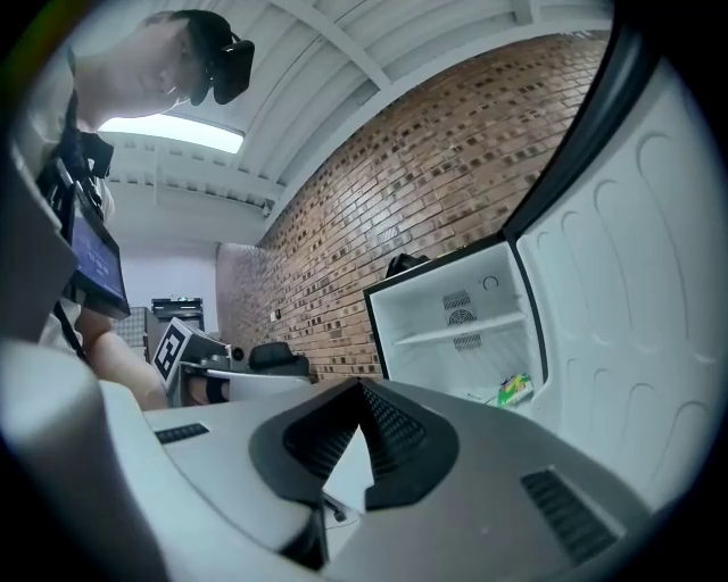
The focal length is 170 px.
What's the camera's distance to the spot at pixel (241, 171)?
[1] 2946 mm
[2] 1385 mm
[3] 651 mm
[2] 1385 mm
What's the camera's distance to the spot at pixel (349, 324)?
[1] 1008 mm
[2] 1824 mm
[1] 1008 mm
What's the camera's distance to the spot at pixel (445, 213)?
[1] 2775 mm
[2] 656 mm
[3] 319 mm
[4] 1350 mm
[2] 656 mm
